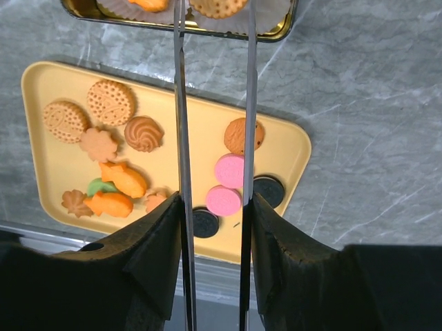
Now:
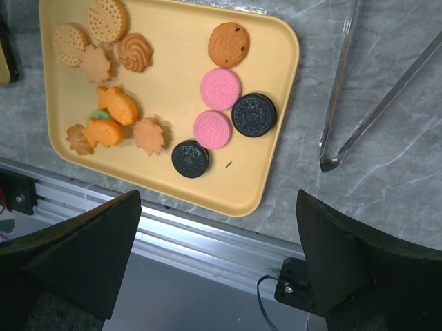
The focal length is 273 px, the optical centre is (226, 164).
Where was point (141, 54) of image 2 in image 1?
[152, 139]
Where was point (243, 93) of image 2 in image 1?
[255, 174]
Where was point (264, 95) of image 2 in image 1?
[274, 177]
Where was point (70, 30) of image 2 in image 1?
[64, 110]
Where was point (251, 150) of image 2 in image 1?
hidden
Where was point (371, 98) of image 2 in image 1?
[361, 181]
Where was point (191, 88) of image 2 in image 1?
[204, 167]
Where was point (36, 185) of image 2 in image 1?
[22, 239]
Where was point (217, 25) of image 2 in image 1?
[235, 118]
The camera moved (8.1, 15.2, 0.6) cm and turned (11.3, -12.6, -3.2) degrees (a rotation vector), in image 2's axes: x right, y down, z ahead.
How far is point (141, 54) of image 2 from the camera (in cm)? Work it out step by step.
Match in image 1: (152, 139)
Lens distortion: small
Without the rotation = (152, 139) rotated by (-11.3, 12.6, 3.2) degrees = (214, 191)
Parallax in y = 191 - 54 = 137 px
Pixels from centre = 191 - 164 = 27 px
Depth = (focal length · move down - pixels from centre · move ahead) / parallax = (273 · 15.2 - 27 · 0.6) / 137 = (4149.6 - 16.2) / 137 = 4133.4 / 137 = 30.2 cm
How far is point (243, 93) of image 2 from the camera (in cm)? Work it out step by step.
Match in image 1: (255, 174)
Lens distortion: small
Without the rotation = (255, 174) rotated by (-11.3, 12.6, 3.2) degrees = (318, 235)
Parallax in y = 235 - 93 = 142 px
Pixels from centre = 235 - 164 = 71 px
Depth = (focal length · move down - pixels from centre · move ahead) / parallax = (273 · 15.2 - 71 · 0.6) / 142 = (4149.6 - 42.6) / 142 = 4107 / 142 = 28.9 cm
